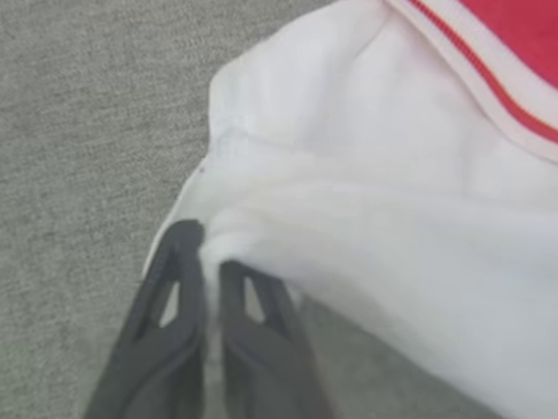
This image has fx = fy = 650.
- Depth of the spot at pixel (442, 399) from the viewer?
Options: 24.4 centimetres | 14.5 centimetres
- 14.5 centimetres
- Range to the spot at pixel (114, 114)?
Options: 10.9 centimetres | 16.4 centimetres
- 16.4 centimetres
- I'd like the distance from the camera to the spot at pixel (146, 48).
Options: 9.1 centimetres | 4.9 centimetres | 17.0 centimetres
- 17.0 centimetres
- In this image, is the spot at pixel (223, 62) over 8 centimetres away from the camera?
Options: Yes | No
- Yes
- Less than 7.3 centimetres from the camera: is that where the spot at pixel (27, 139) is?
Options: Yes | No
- No
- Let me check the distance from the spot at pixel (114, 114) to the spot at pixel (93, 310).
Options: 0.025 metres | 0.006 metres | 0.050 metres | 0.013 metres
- 0.050 metres
